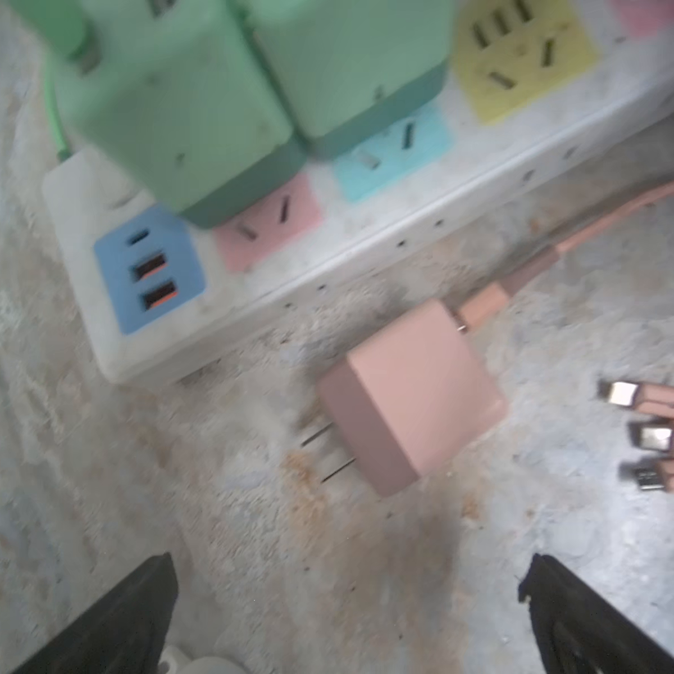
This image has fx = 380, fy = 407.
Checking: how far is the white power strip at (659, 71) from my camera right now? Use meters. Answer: 0.098 m.
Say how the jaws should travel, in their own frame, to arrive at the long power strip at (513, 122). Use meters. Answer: Right 0.047 m, up 0.095 m, forward 0.059 m.
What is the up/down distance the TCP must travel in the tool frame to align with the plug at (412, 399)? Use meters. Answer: Up 0.028 m.
